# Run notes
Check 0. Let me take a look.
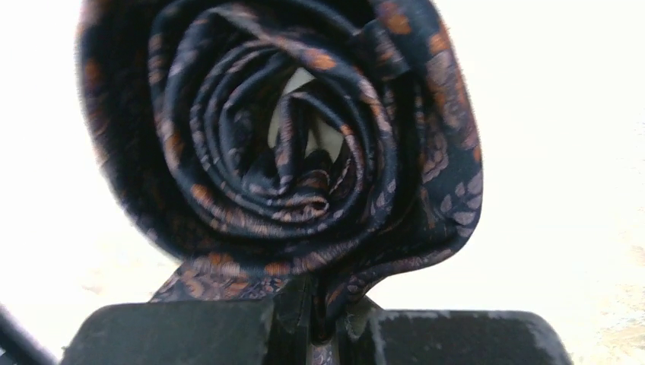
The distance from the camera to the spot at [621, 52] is 4.6 inches.
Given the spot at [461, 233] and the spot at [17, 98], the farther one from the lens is the spot at [17, 98].
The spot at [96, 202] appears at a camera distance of 5.9 inches.
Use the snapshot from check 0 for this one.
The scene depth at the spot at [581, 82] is 4.8 inches.
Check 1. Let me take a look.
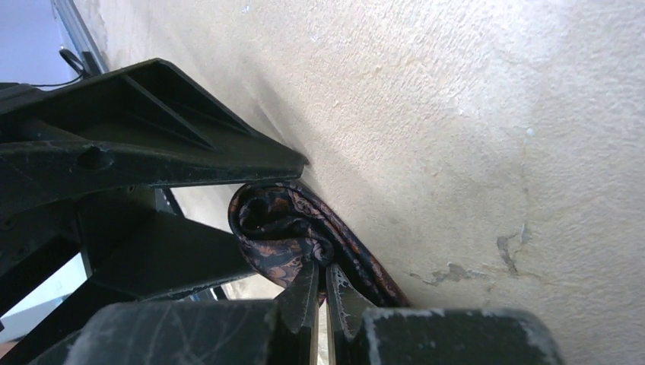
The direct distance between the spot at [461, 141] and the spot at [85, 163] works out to 4.6 inches.
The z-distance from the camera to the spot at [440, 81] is 3.8 inches.
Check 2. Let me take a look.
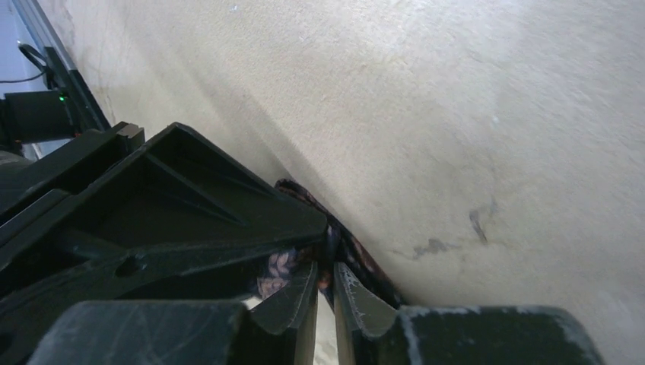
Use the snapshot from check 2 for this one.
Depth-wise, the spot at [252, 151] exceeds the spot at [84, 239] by 3.7 inches.
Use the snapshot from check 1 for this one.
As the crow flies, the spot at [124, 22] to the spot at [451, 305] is 14.9 inches.
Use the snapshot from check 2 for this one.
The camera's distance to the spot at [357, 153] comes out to 5.5 inches.
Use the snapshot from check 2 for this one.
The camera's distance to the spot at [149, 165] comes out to 5.0 inches.
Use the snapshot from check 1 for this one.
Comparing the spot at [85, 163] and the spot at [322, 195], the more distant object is the spot at [322, 195].
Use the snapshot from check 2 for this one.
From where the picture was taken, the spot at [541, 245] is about 3.9 inches away.
